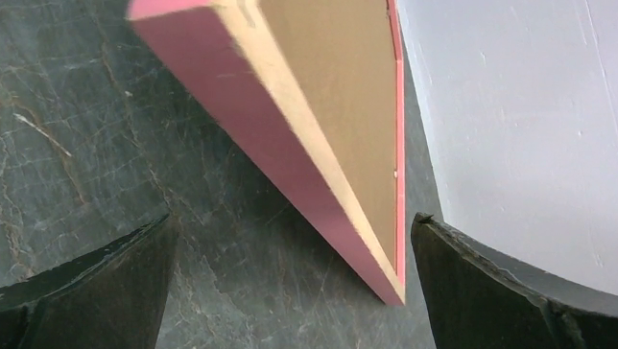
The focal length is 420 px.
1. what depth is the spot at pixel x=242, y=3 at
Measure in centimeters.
8.7
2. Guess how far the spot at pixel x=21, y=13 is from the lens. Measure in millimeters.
218
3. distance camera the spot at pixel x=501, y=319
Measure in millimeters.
85
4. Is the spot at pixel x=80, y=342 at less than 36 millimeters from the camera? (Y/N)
N
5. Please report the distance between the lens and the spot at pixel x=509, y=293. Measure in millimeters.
83
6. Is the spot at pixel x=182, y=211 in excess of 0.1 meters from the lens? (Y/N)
Y
